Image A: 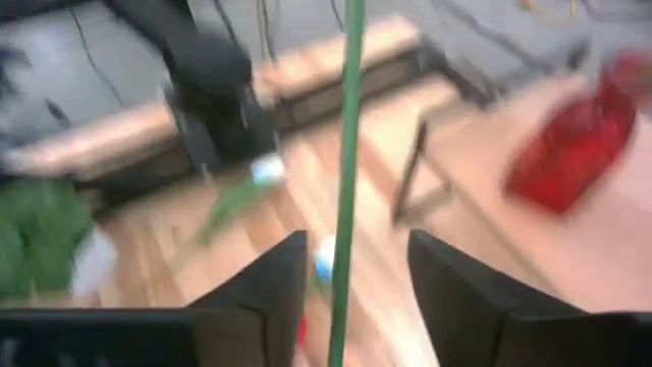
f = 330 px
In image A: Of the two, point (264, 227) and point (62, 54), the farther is point (62, 54).
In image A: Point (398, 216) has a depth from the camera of 40.4 centimeters.
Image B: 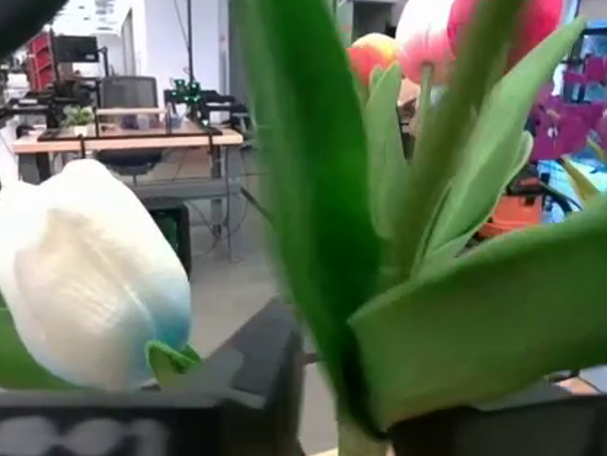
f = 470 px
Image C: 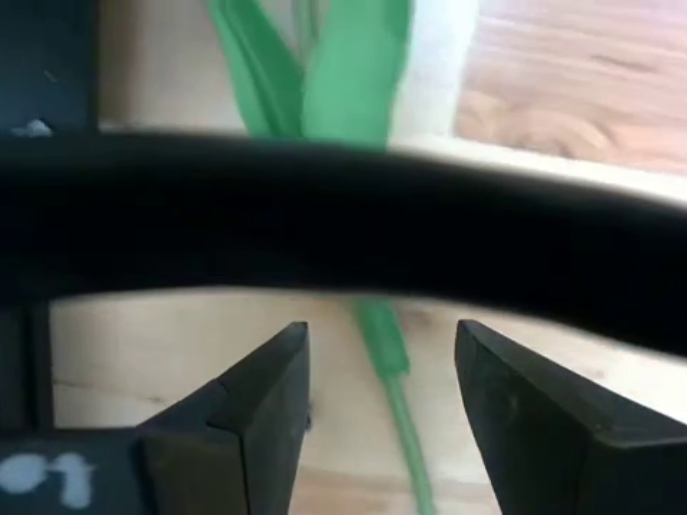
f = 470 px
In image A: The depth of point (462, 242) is 40.4 centimeters.
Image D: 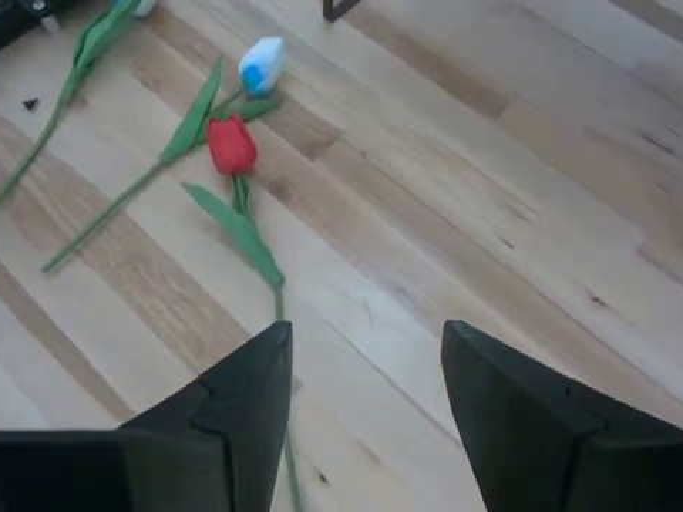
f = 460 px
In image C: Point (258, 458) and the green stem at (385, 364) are 7.3 centimeters apart.
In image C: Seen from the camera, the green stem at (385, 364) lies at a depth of 13.1 centimeters.
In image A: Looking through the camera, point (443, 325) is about 8.1 centimeters away.
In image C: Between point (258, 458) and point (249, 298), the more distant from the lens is point (249, 298).
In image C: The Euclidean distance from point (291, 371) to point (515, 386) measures 3.8 centimeters.
